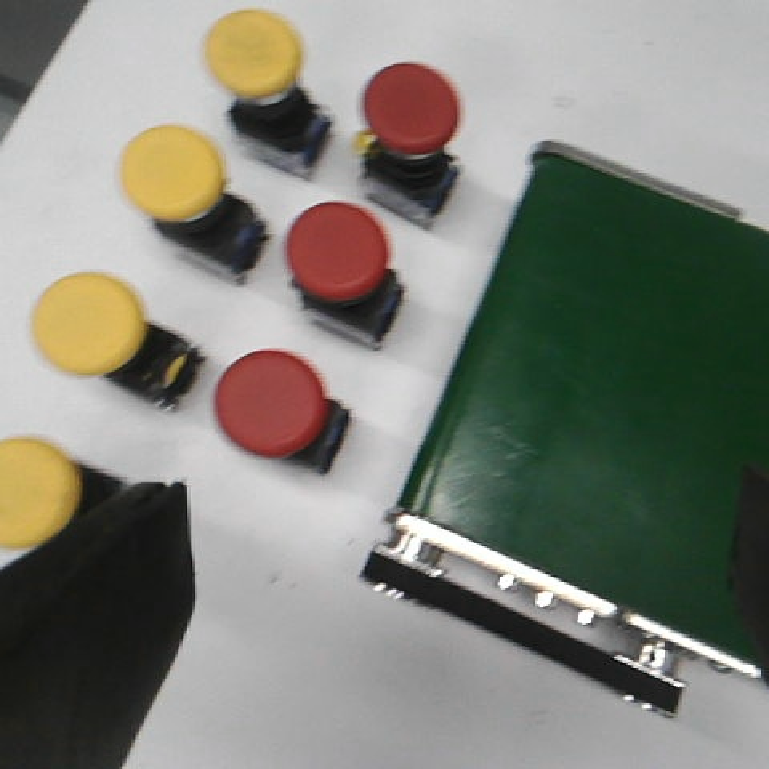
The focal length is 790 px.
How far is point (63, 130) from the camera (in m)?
0.371
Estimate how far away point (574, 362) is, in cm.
28.2
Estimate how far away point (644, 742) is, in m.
0.317
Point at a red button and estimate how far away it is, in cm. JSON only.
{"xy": [271, 401], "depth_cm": 26.8}
